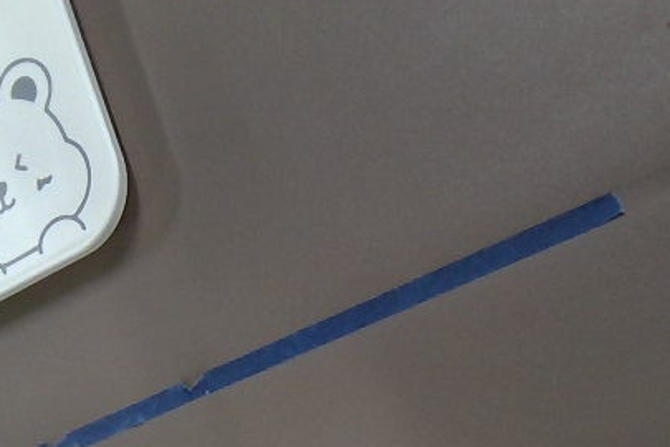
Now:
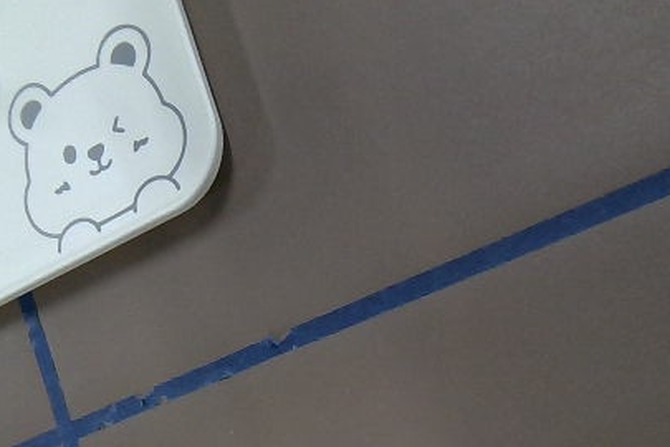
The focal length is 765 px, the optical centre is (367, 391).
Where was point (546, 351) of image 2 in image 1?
[461, 395]
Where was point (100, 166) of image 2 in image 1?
[3, 205]
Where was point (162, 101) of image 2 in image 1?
[65, 138]
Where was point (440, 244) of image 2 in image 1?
[352, 285]
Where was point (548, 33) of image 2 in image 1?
[453, 70]
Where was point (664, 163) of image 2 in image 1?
[571, 202]
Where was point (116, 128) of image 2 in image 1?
[19, 166]
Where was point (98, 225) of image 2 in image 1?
[3, 267]
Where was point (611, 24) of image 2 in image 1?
[515, 60]
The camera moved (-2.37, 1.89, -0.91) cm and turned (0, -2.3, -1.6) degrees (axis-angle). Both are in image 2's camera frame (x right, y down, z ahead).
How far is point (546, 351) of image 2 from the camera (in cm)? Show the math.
In image 1: (461, 395)
Lens distortion: small
Corrected for the turn = (461, 395) rotated by (0, 2.3, 1.6) degrees = (492, 398)
Shift in x = 492 - 546 = -54 px
Pixels from centre = 492 - 367 = 125 px
Depth = (focal length · move right - pixels from centre · move ahead) / shift = (765 · (-2.37) - 125 · (-0.91)) / (-54) = (-1813.05 - (-113.75)) / (-54) = -1699.3 / (-54) = 31.5 cm
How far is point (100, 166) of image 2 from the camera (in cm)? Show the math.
In image 1: (3, 205)
Lens distortion: small
Corrected for the turn = (3, 205) rotated by (0, 2.3, 1.6) degrees = (45, 199)
Shift in x = 45 - 100 = -55 px
Pixels from centre = 45 - 367 = -322 px
Depth = (focal length · move right - pixels from centre · move ahead) / shift = (765 · (-2.37) - (-322) · (-0.91)) / (-55) = (-1813.05 - 293.02) / (-55) = -2106.07 / (-55) = 38.3 cm
